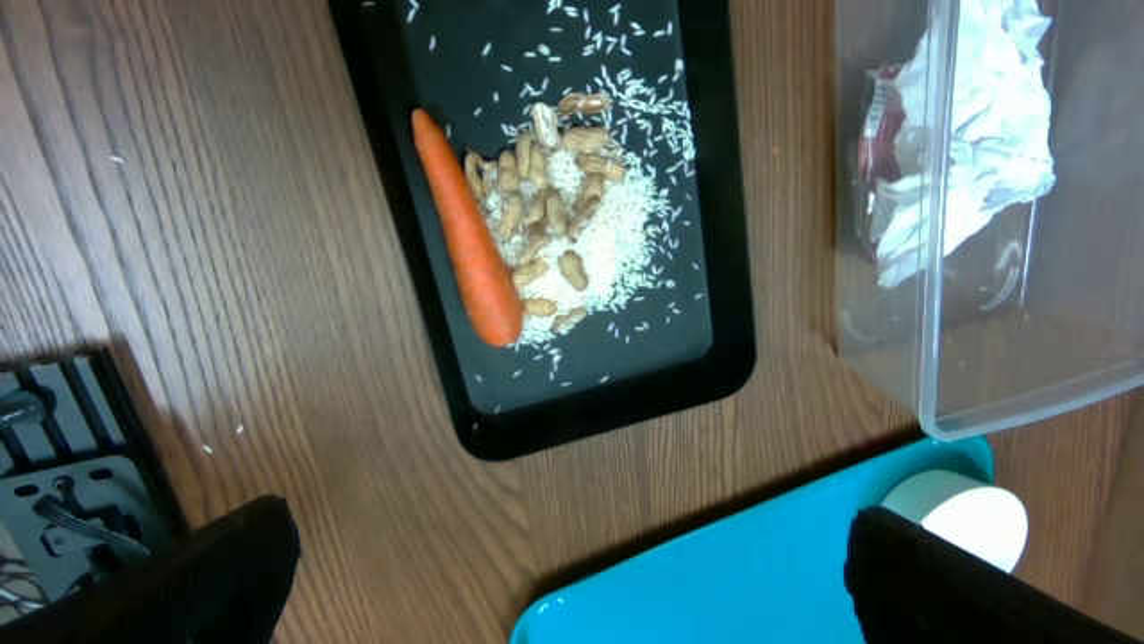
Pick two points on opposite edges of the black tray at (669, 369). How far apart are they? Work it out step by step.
Actual size ≈ 20.2 cm
Opposite edges: (399, 231), (743, 204)
Size in pixels = √((743 - 399)² + (231 - 204)²) = 345 px
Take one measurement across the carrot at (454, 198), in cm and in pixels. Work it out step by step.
Actual size ≈ 13.4 cm
Opposite edges: (423, 109), (507, 345)
Size in pixels = √((507 - 423)² + (345 - 109)²) = 251 px
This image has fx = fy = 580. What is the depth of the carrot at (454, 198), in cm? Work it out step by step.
Depth = focal length × actual size / size in pixels = 580 × 13.4 / 251 = 31.0 cm
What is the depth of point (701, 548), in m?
0.448
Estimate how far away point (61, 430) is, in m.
0.304
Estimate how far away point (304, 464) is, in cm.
36.0
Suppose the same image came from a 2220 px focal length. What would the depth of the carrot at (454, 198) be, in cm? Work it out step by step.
Depth = focal length × actual size / size in pixels = 2220 × 13.4 / 251 = 118.5 cm
